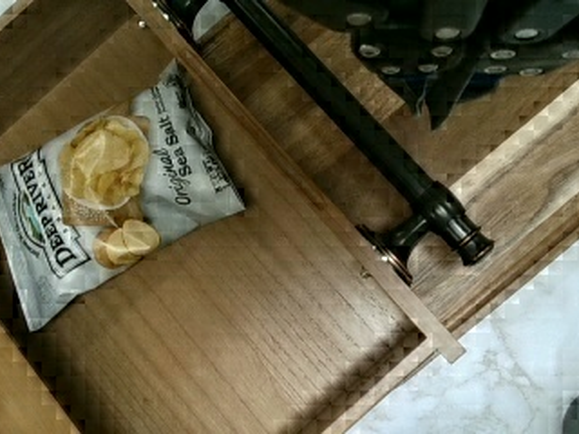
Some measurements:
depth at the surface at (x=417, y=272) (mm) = 418
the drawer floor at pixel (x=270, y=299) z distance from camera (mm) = 419
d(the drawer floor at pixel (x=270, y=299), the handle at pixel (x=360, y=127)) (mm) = 145
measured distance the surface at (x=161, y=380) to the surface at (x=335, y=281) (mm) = 149
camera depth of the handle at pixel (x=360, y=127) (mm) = 368
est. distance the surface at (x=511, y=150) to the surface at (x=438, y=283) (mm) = 115
